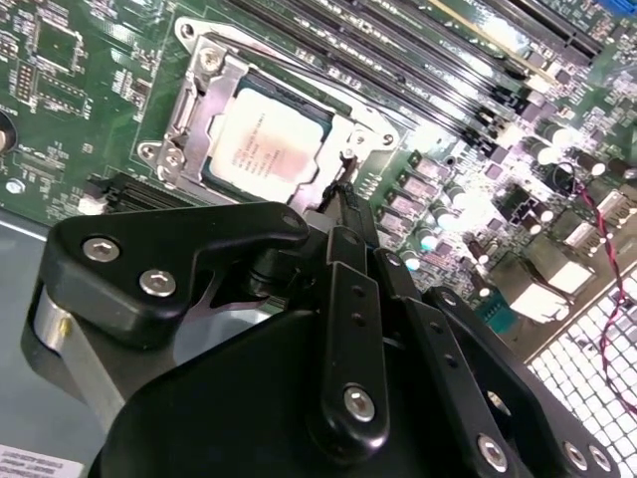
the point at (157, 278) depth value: 0.07 m
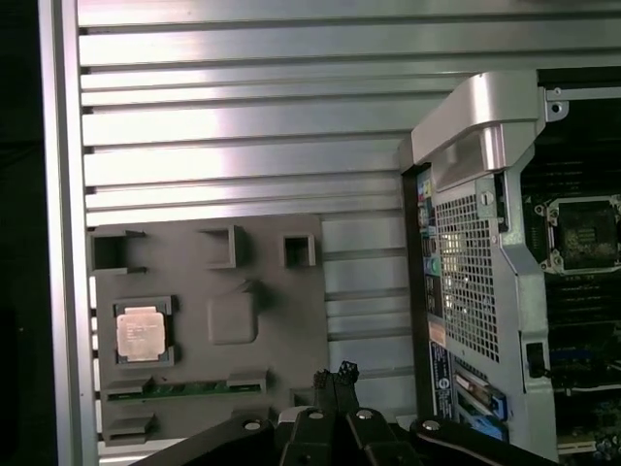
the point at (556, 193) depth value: 0.37 m
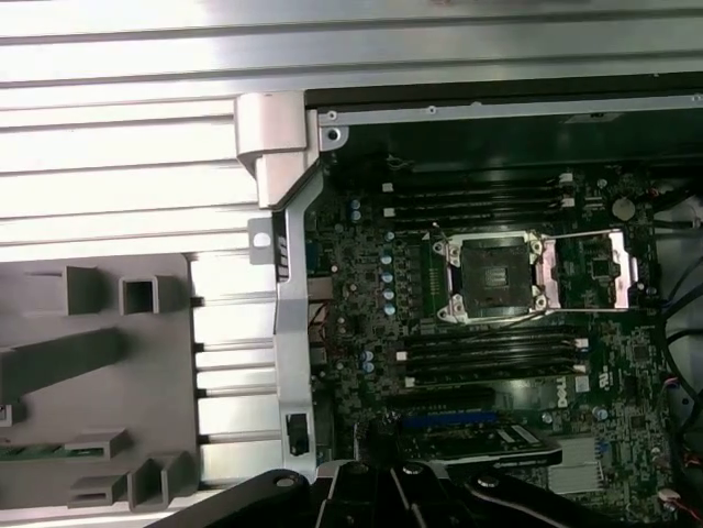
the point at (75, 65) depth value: 0.38 m
